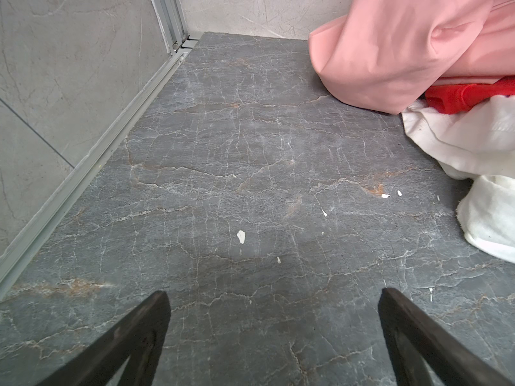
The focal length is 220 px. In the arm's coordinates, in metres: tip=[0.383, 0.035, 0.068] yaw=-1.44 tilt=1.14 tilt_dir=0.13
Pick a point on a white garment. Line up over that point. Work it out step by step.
White garment: at (512, 145)
Where the gripper would land: (273, 327)
Gap right in the picture ≈ 0.156 m
Gap up in the picture ≈ 0.084 m
Picture right, in the arm's axes = (cos(yaw), sin(yaw)) = (cos(-1.44), sin(-1.44)) = (0.130, -0.991)
Picture up, in the arm's axes = (-sin(yaw), cos(yaw)) = (0.991, 0.130)
Move = gap right × picture right + gap up × picture up = 0.156 × (0.130, -0.991) + 0.084 × (0.991, 0.130) = (0.104, -0.144) m
New position = tip + move = (0.383, 0.035) + (0.104, -0.144) = (0.487, -0.109) m
Distance to move = √(0.104² + (-0.144)²) = 0.178 m
Lined up to begin with (within 0.02 m)? 0.178 ≥ 0.02, so no
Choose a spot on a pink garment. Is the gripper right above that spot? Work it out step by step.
Pink garment: at (383, 51)
Where the gripper would land: (273, 327)
Gap right in the picture ≈ 0.095 m
Gap up in the picture ≈ 0.175 m
Picture right, in the arm's axes = (cos(yaw), sin(yaw)) = (cos(-1.44), sin(-1.44)) = (0.130, -0.991)
Picture up, in the arm's axes = (-sin(yaw), cos(yaw)) = (0.991, 0.130)
Move = gap right × picture right + gap up × picture up = 0.095 × (0.130, -0.991) + 0.175 × (0.991, 0.130) = (0.186, -0.071) m
New position = tip + move = (0.383, 0.035) + (0.186, -0.071) = (0.569, -0.036) m
Distance to move = √(0.186² + (-0.071)²) = 0.199 m
Lined up (within 0.02 m)? 0.199 ≥ 0.02, so no
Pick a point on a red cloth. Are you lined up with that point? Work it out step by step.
Red cloth: at (454, 98)
Where the gripper would land: (273, 327)
Gap right in the picture ≈ 0.172 m
Gap up in the picture ≈ 0.164 m
Picture right, in the arm's axes = (cos(yaw), sin(yaw)) = (cos(-1.44), sin(-1.44)) = (0.130, -0.991)
Picture up, in the arm's axes = (-sin(yaw), cos(yaw)) = (0.991, 0.130)
Move = gap right × picture right + gap up × picture up = 0.172 × (0.130, -0.991) + 0.164 × (0.991, 0.130) = (0.185, -0.149) m
New position = tip + move = (0.383, 0.035) + (0.185, -0.149) = (0.568, -0.114) m
Distance to move = √(0.185² + (-0.149)²) = 0.238 m
Lined up (within 0.02 m)? 0.238 ≥ 0.02, so no
